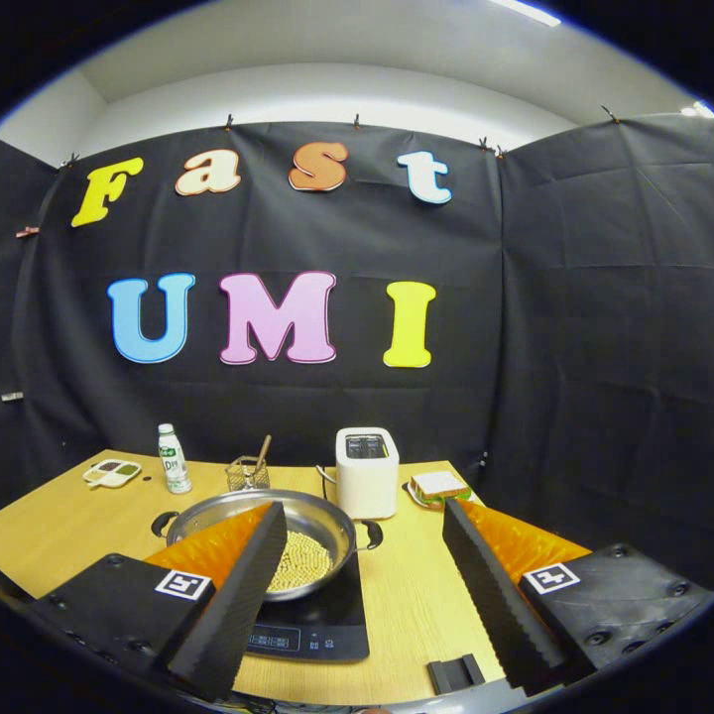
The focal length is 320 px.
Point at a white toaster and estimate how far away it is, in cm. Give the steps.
Pixel: (368, 470)
Endpoints: (337, 473), (398, 473)
Size in the image = 398 - 337 = 61 px
Actual size ≈ 12.1 cm
Depth = focal length * actual size / size in the image = 320 * 12.1 / 61 = 63.5 cm
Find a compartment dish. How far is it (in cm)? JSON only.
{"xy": [111, 473], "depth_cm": 65.7}
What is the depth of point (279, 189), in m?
0.91
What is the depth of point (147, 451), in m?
0.92
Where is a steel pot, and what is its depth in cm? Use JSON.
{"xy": [319, 517], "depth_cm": 48.2}
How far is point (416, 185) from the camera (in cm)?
98.6
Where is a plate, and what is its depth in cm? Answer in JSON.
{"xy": [416, 495], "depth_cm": 68.9}
